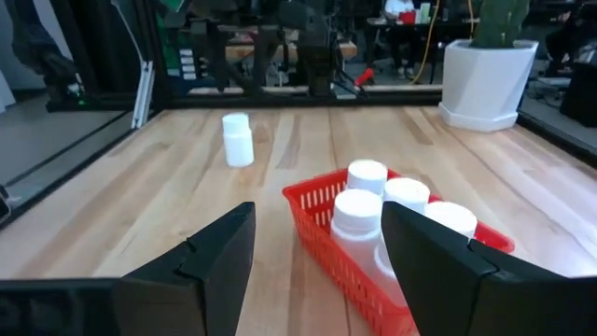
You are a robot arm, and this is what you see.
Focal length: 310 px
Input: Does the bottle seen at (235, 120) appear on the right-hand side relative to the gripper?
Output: No.
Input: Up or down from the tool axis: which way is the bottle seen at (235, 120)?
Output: Down.
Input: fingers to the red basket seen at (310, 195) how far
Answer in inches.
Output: 7.3 in.
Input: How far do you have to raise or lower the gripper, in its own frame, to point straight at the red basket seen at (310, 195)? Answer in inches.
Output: Down: 2.9 in.
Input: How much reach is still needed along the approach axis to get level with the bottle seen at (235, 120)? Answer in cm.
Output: 31.3 cm.
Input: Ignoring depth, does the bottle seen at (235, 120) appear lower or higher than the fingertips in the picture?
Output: Higher.
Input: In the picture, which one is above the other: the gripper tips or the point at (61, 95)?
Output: The point at (61, 95).
